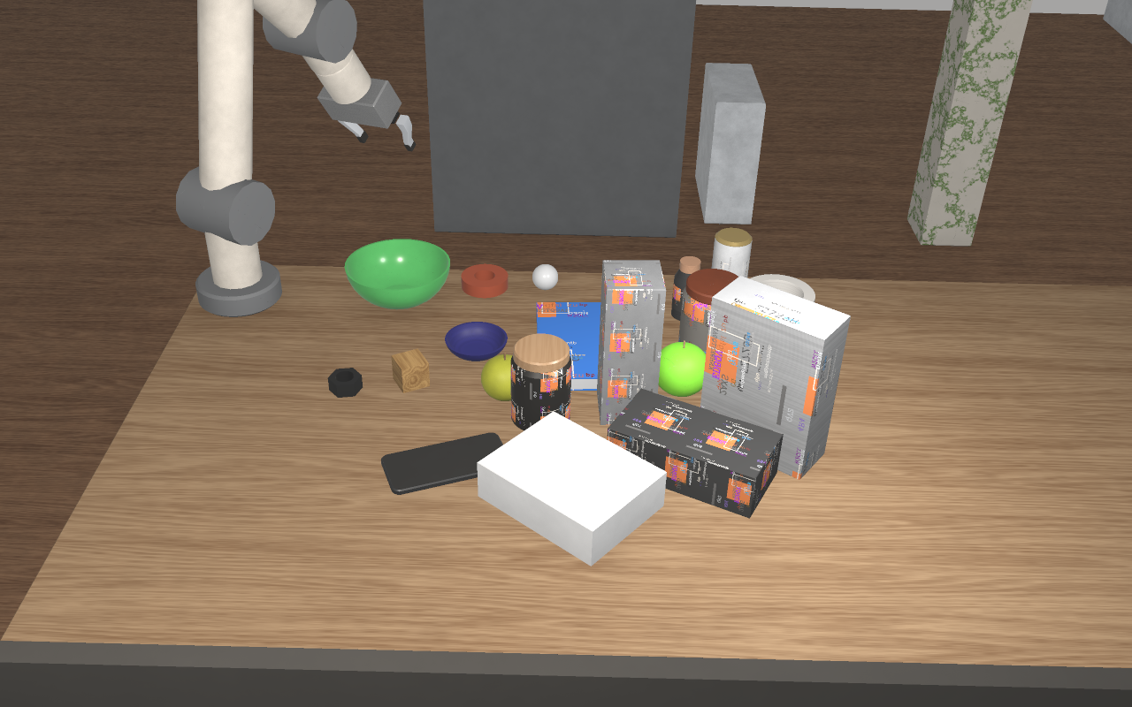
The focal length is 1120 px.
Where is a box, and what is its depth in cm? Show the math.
Pixel: (629, 333)
Endpoints: (628, 403), (634, 259)
Apparent size = √((634 - 628)² + (403 - 259)²) = 144 px
True size ≈ 18.4 cm
Depth = focal length · true size / apparent size = 1120 · 18.4 / 144 = 143.1 cm
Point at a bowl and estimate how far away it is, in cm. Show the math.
Pixel: (398, 272)
Endpoints: (347, 273), (447, 273)
Apparent size = 447 - 347 = 100 px
True size ≈ 15.1 cm
Depth = focal length · true size / apparent size = 1120 · 15.1 / 100 = 169.1 cm
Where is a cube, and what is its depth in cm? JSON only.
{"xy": [410, 370], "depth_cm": 147.8}
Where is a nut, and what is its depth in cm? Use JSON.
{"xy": [345, 382], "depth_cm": 147.5}
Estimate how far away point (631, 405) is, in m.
1.376
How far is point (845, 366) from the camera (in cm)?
156.6
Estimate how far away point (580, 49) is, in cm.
329.6
